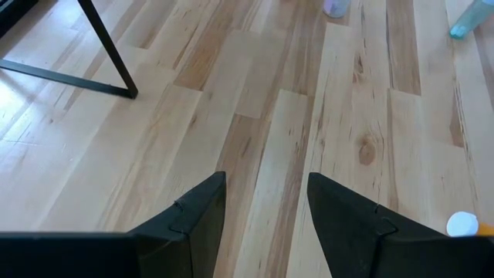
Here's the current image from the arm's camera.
> Drag the pale teal bottle seen at (475, 18) horizontally toward the nearest side edge of the frame. Which of its sides is at the front, left or right?
right
> If a background remover erased everything farther away than the nearer of the pale teal bottle seen at (475, 18) and the white cap seen at (461, 227), would the pale teal bottle seen at (475, 18) survive?
no
> If this image were a map with north pointing down, which of the white cap seen at (461, 227) or the pale teal bottle seen at (475, 18) would lie further north?
the white cap
> Moving sideways, through which edge could the pale teal bottle seen at (475, 18) leave the frame after the shorter trip: left or right?
right
